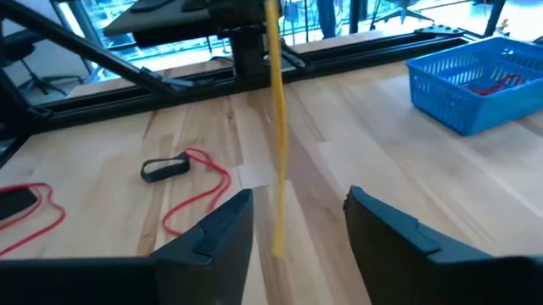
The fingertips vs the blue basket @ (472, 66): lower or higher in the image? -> Lower
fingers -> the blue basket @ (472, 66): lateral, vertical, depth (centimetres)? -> Right 26 cm, up 3 cm, forward 30 cm
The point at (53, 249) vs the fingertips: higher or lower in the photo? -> Lower
